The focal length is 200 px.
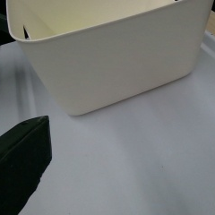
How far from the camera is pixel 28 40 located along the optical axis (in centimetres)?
19.6

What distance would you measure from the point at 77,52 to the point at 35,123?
152 millimetres

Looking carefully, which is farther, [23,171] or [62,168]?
[62,168]

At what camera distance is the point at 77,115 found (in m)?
0.32

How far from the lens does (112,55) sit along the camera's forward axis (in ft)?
0.78

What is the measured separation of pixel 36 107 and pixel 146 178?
0.22 metres

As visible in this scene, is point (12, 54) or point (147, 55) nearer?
point (147, 55)

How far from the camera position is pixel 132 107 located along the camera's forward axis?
31.0 cm

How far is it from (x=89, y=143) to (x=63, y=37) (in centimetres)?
15.0

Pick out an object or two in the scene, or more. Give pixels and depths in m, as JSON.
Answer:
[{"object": "bin", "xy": [115, 49], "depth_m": 0.231}]

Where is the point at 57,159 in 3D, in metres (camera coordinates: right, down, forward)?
(-0.068, 0.071, 0.276)

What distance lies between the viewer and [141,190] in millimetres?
232

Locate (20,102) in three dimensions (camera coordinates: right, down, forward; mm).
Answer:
(-151, -9, 354)

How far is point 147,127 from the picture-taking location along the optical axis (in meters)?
0.28

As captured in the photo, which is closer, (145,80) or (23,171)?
(23,171)

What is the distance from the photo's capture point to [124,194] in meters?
0.23

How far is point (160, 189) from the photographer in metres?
0.23

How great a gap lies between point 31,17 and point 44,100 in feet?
0.45
